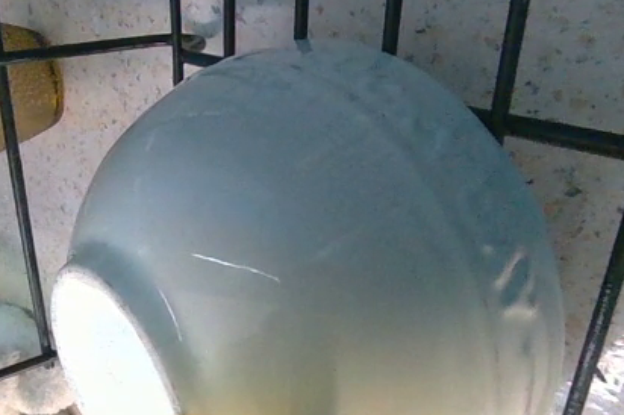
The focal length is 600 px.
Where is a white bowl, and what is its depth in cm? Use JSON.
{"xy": [309, 241], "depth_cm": 9.1}
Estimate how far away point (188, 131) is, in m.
0.104
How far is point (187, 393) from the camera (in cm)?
9.3
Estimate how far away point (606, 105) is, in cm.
11.7
